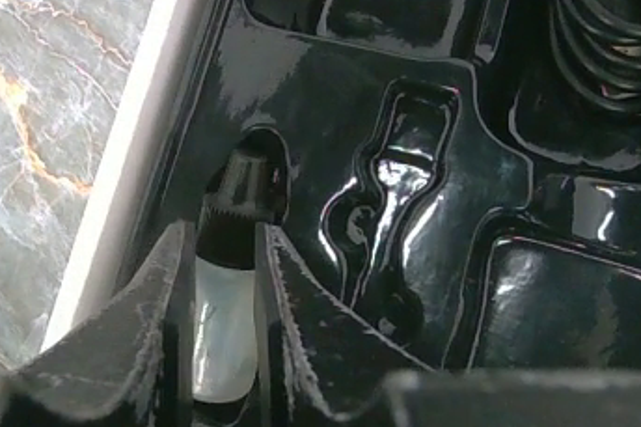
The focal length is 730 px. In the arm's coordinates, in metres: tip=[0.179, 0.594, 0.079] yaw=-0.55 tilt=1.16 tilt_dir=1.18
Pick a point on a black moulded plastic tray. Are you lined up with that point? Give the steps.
Black moulded plastic tray: pixel (498, 224)
Where the gripper would land if it went straight down: (243, 248)
Gap right in the image ≈ 0.052 m
Gap up in the image ≈ 0.003 m
Image right, in the arm's axes = (cos(yaw), sin(yaw)) = (cos(-0.55), sin(-0.55)) = (0.853, -0.523)
Image up, in the arm's axes = (-sin(yaw), cos(yaw)) = (0.523, 0.853)
Move = gap right × image right + gap up × image up = 0.052 × (0.853, -0.523) + 0.003 × (0.523, 0.853) = (0.046, -0.025) m
Goal = tip + move = (0.179, 0.594) + (0.046, -0.025) = (0.225, 0.569) m
Distance to move = √(0.046² + (-0.025)²) = 0.052 m
Lined up (within 0.02 m)? 0.052 ≥ 0.02, so no
